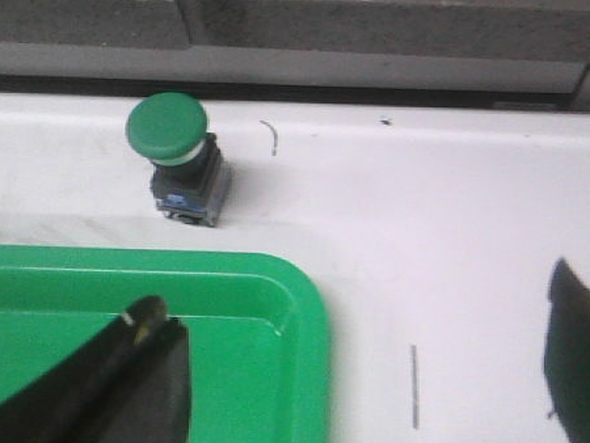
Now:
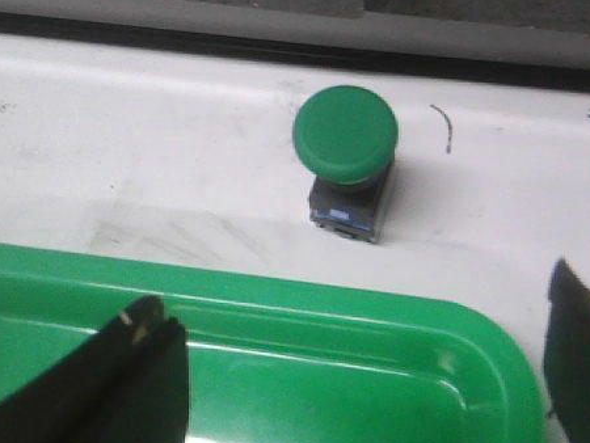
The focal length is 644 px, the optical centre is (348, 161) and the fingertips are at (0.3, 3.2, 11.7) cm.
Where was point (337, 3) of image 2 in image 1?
[166, 38]
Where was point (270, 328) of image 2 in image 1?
[121, 289]
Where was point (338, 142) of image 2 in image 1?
[161, 130]
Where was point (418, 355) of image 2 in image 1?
[240, 300]
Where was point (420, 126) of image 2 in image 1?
[251, 136]
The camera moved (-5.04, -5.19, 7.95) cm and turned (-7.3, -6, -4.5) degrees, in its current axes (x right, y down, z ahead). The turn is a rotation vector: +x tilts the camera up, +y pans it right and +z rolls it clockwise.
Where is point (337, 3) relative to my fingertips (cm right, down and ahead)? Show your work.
Match in image 1: (166, 38)
Lens distortion: small
Corrected for the turn = (166, 38) rotated by (7.3, 6, 4.5) degrees = (246, -57)
Shift in x = 246 - 337 = -91 px
Pixels from centre = 246 - 348 = -102 px
Depth = (focal length · move right - pixels from centre · move ahead) / shift = (644 · (-5.04) - (-102) · 7.95) / (-91) = (-3245.76 - (-810.9)) / (-91) = -2434.86 / (-91) = 26.8 cm
Right of the camera = (x - centre x) · depth / focal length = (337 - 348) · 26.8 / 644 = -0.5 cm
Down from the camera = (y - centre y) · depth / focal length = (3 - 161) · 26.8 / 644 = -6.6 cm
Offset = (right, down, depth) - fingertips = (-0.5, -6.6, 26.8) - (0.3, 3.2, 11.7) = (-0.8, -9.8, 15.1) cm
Between the fingers? no
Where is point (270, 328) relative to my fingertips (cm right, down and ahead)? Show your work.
Match in image 1: (121, 289)
Lens distortion: small
Corrected for the turn = (121, 289) rotated by (7.3, 6, 4.5) degrees = (191, 188)
Shift in y = 188 - 328 = -140 px
Pixels from centre = 188 - 161 = 27 px
Depth = (focal length · move down - pixels from centre · move ahead) / shift = (644 · (-5.19) - 27 · 7.95) / (-140) = (-3342.36 - 214.65) / (-140) = -3557.01 / (-140) = 25.4 cm
Right of the camera = (x - centre x) · depth / focal length = (270 - 348) · 25.4 / 644 = -3.1 cm
Down from the camera = (y - centre y) · depth / focal length = (328 - 161) · 25.4 / 644 = 6.6 cm
Offset = (right, down, depth) - fingertips = (-3.1, 6.6, 25.4) - (0.3, 3.2, 11.7) = (-3.4, 3.4, 13.7) cm
Between the fingers? no
